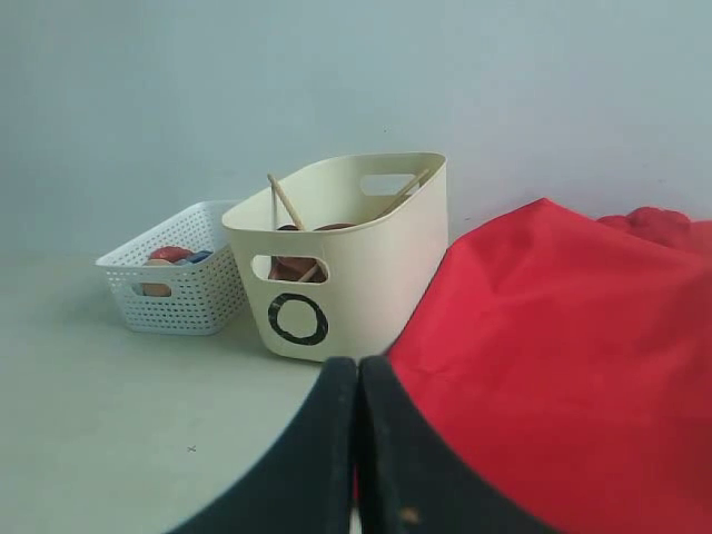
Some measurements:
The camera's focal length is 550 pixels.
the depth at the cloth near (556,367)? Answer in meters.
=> ~0.451 meters.
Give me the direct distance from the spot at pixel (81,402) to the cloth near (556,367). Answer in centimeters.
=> ~43.3 centimeters.
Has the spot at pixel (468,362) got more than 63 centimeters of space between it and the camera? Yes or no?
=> No.
